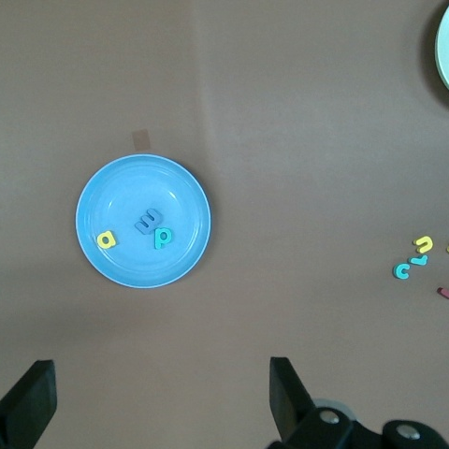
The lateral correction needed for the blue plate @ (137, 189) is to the left.
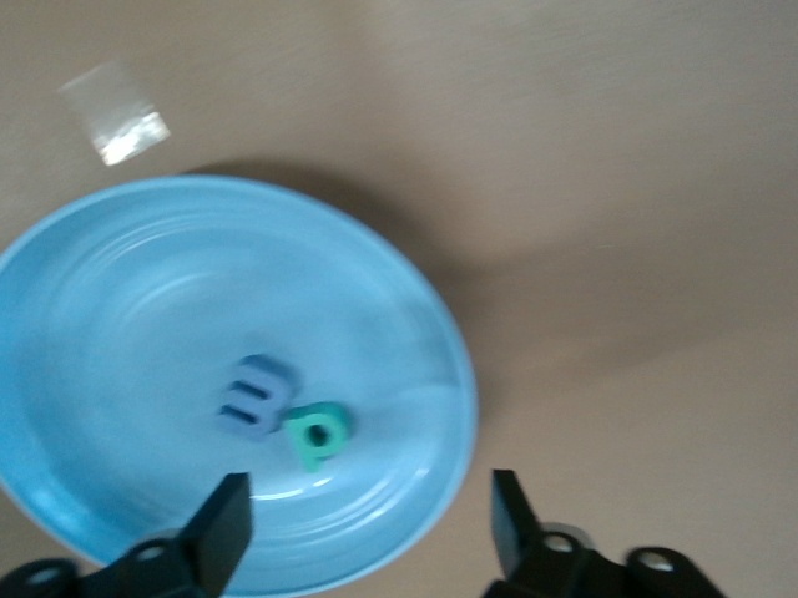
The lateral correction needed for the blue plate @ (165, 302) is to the left.
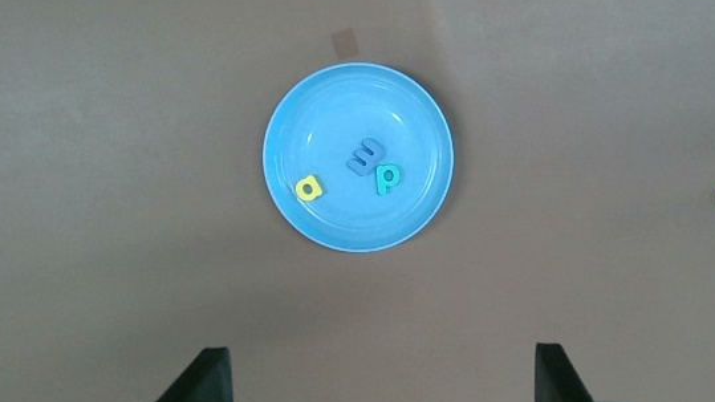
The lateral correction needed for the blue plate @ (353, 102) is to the left.
